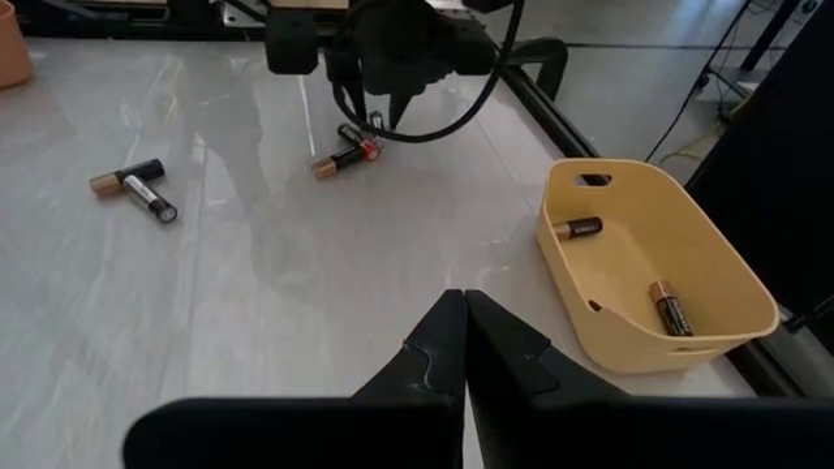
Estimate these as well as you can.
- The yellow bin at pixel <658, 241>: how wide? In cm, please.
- 11.5 cm wide.
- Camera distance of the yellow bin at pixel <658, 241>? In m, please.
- Somewhere near 0.322 m.
